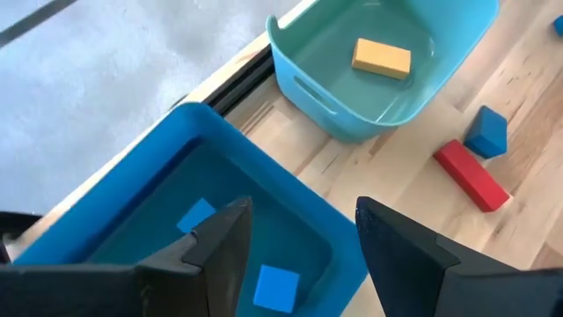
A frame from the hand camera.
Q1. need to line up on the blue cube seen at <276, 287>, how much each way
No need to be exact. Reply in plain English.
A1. Move 16 millimeters left and 110 millimeters down to align with the blue cube seen at <276, 287>.

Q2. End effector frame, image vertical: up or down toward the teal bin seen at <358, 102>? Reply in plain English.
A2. It has to go up to point at the teal bin seen at <358, 102>.

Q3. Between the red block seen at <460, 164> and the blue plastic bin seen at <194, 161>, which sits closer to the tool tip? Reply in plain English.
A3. Nearer: the blue plastic bin

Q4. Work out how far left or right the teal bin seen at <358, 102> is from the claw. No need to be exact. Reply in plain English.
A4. 69 millimeters right or so.

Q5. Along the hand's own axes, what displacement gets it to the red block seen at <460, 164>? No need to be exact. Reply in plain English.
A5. In the gripper frame, the offset from the fingertips to the red block seen at <460, 164> is 164 millimeters right, 43 millimeters down and 166 millimeters forward.

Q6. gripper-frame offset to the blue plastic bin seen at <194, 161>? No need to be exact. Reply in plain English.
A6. Measured from the fingertips in the gripper's own frame, the blue plastic bin seen at <194, 161> lies 95 millimeters left, 37 millimeters down and 158 millimeters forward.

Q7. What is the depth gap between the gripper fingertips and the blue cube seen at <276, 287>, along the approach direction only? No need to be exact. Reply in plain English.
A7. Approximately 75 millimeters.

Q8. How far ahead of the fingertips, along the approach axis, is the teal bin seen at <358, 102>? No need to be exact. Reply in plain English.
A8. Around 211 millimeters forward.

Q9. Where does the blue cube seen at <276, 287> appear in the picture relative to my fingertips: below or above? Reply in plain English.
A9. In the picture, the blue cube seen at <276, 287> is below the fingertips.

